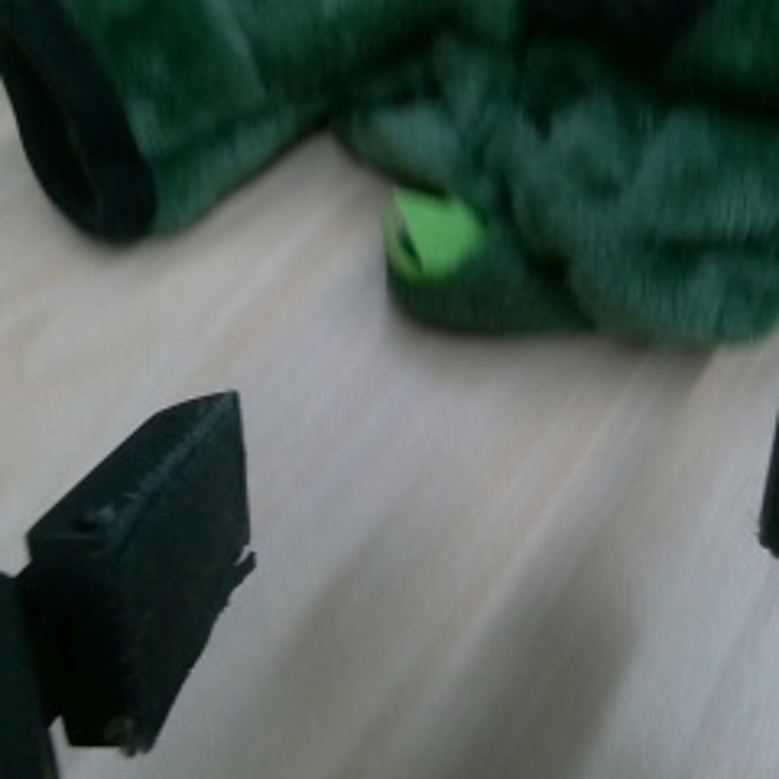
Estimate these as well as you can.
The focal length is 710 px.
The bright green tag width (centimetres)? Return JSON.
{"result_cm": 1.9}

